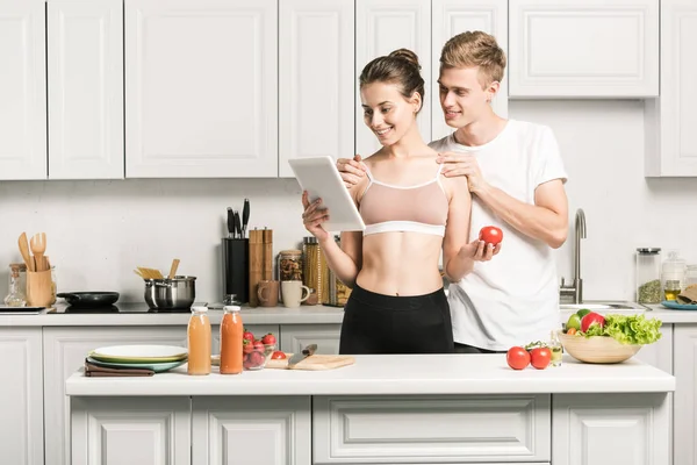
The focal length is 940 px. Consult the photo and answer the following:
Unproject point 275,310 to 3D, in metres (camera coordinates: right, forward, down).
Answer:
(-0.33, 4.33, 0.36)

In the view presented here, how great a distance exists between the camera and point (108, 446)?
2.48 m

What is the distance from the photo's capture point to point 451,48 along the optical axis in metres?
3.05

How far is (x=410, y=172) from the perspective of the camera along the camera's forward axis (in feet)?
9.76

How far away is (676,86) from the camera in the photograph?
445 centimetres

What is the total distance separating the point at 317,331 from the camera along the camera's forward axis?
167 inches

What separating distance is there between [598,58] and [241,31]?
66.2 inches

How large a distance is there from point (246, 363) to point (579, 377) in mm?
887

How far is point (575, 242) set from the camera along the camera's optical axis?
15.5ft

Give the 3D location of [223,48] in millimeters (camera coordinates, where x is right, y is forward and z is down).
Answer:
(-583, 4391, -860)

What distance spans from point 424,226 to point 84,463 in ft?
4.01

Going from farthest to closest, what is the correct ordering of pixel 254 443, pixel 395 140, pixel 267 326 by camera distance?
pixel 267 326, pixel 395 140, pixel 254 443

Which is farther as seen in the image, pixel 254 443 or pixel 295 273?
pixel 295 273

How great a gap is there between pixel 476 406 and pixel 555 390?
210 millimetres

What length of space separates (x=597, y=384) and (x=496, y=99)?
7.25 ft

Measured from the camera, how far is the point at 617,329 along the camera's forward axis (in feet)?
8.50

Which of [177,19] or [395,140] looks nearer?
[395,140]

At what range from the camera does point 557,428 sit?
8.20 feet

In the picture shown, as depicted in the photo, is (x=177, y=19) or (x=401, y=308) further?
(x=177, y=19)

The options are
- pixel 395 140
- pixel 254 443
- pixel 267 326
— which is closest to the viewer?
pixel 254 443

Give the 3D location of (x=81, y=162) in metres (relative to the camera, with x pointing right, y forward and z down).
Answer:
(-1.25, 4.42, -0.33)

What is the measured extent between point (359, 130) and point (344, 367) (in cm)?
199

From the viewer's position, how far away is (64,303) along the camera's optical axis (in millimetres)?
4688
